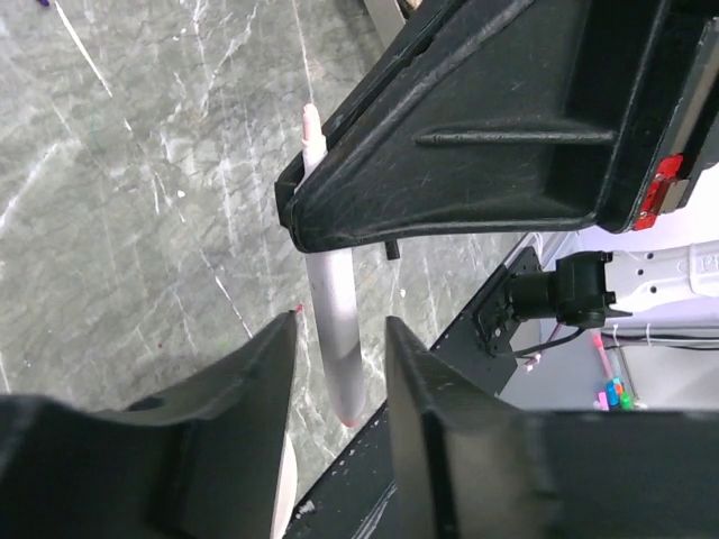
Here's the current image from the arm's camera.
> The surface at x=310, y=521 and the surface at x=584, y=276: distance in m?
~0.386 m.
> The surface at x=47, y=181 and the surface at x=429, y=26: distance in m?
~0.262 m.
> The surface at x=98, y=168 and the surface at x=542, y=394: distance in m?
~0.625 m.
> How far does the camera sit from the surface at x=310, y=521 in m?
~0.357 m.
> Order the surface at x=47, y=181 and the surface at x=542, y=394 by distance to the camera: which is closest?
The surface at x=47, y=181.
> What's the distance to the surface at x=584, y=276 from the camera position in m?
~0.500 m.
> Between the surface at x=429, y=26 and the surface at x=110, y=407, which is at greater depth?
The surface at x=110, y=407.
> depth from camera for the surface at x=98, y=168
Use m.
~0.283 m.
